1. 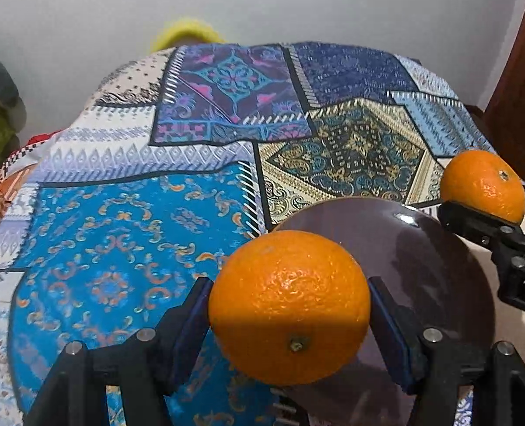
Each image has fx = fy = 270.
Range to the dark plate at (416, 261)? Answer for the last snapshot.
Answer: 193 mm
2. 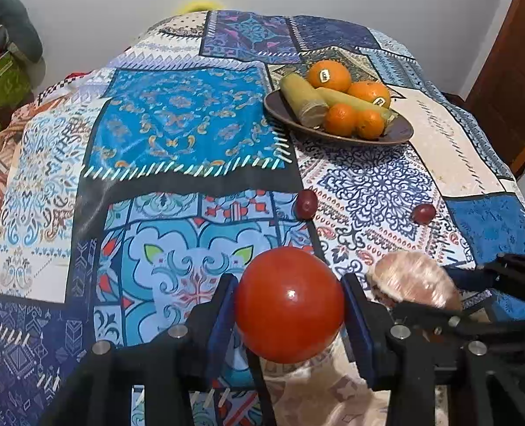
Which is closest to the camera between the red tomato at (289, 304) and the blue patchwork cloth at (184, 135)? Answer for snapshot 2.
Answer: the red tomato
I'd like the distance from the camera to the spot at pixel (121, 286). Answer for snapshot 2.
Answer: 180 mm
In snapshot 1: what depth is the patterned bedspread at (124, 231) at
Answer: 215 mm
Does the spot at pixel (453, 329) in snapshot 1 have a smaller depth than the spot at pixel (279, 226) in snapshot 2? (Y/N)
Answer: Y
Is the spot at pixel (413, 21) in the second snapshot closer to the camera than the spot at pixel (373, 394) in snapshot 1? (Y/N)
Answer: N
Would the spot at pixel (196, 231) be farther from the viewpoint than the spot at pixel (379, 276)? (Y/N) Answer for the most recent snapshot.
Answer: Y
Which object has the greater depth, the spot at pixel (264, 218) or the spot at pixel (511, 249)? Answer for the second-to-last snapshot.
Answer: the spot at pixel (264, 218)
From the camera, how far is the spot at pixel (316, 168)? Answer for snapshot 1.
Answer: 283 mm
